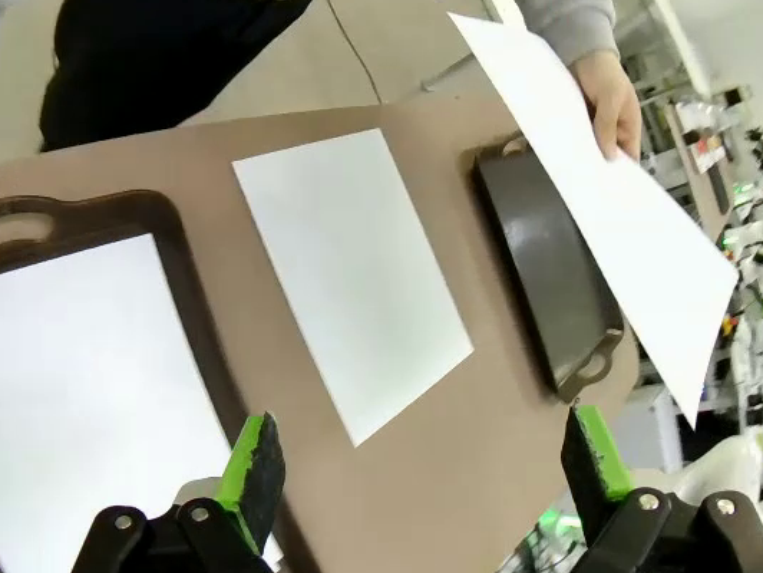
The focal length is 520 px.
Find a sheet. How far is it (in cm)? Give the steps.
Position in the image: (330, 204)
Opposite edges: (305, 145), (412, 401)
Size in the image = sqrt((412 - 305)**2 + (401 - 145)**2) = 277 px
Physical size ~ 29.5 cm
Distance from the camera = focal length * physical size / size in the image = 520 * 29.5 / 277 = 55.4 cm
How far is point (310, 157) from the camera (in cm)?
52.8
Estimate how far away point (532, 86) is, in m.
0.37
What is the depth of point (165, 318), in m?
0.38
